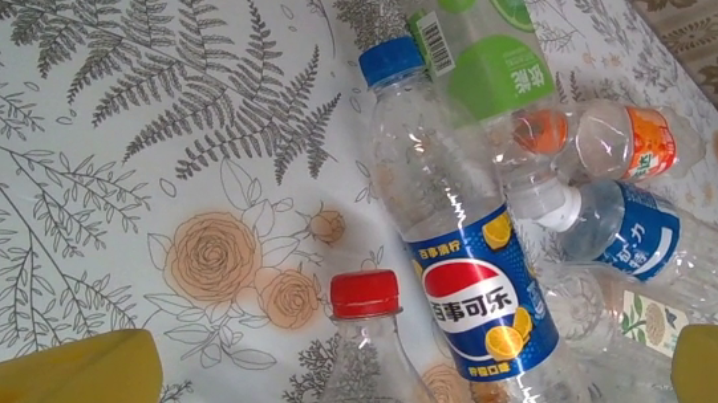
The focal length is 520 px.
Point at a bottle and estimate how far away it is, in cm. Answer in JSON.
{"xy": [431, 155], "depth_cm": 24.5}
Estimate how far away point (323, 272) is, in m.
0.255
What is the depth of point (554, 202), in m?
0.303
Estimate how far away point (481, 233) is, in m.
0.242
